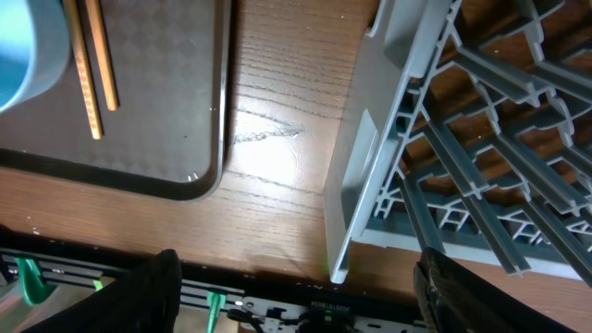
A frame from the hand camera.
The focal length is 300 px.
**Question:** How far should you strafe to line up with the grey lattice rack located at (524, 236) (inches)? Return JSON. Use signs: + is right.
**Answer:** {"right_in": 8.3}

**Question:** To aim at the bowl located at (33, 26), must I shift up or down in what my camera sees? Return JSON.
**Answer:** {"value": "up"}

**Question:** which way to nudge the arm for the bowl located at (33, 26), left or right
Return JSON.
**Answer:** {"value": "left"}

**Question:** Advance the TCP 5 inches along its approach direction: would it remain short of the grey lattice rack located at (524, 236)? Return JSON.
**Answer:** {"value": true}

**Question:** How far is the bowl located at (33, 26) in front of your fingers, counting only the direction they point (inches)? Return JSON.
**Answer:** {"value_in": 5.1}

